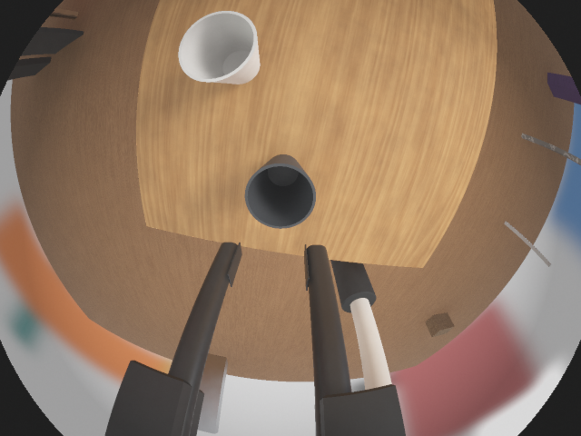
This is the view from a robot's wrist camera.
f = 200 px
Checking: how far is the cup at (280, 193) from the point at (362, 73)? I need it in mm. Somewhere around 217 mm.
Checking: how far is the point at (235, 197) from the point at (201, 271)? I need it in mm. Somewhere around 1334 mm.
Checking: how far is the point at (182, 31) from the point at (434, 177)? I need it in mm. Somewhere around 492 mm.
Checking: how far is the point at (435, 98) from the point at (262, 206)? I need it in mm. Somewhere around 328 mm.
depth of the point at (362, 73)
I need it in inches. About 8.3 in from the camera.
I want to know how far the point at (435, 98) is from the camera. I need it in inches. Somewhere near 8.6 in.
